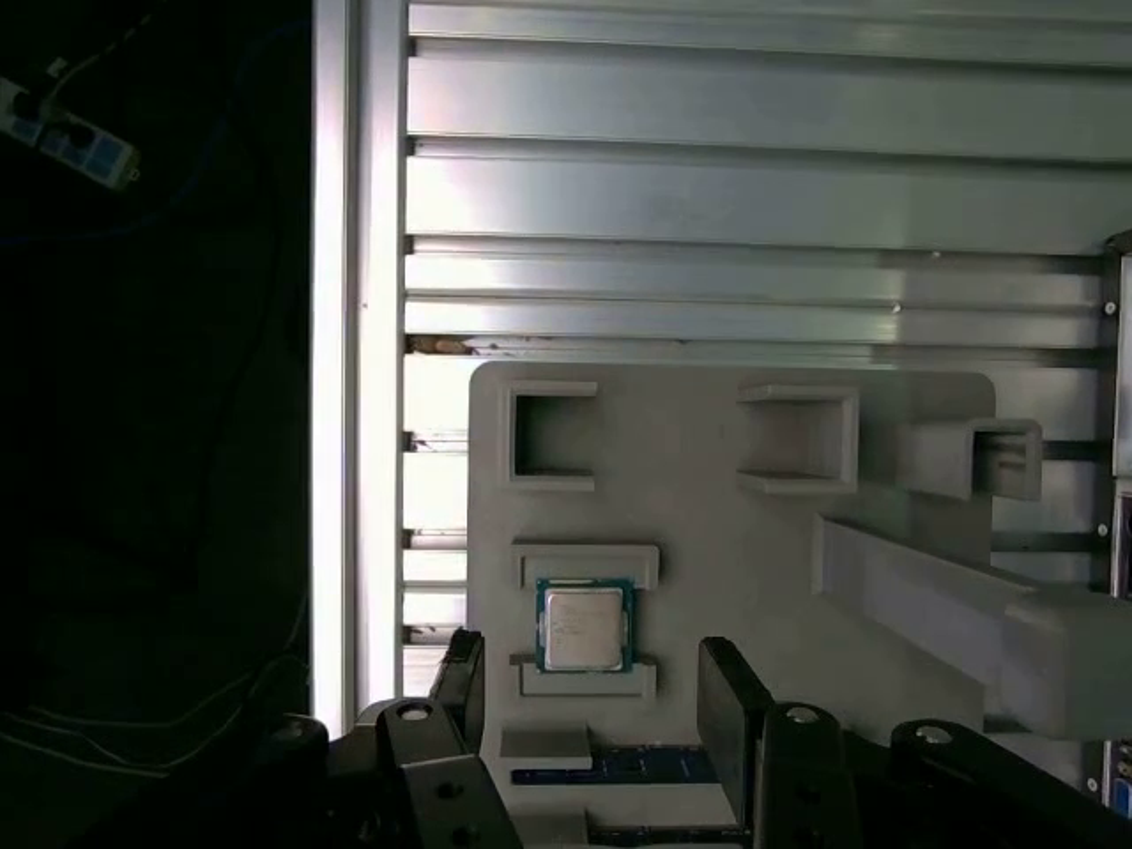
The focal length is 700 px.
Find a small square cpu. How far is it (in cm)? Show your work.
Location: (584, 628)
Edges: (536, 625), (632, 625)
Apparent size = 632 − 536 = 96 px
True size ≈ 3.7 cm
Depth = focal length × true size ÷ apparent size = 700 × 3.7 ÷ 96 = 27.0 cm
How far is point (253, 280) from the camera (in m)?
1.102
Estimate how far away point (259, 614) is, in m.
1.119
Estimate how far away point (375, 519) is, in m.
0.288
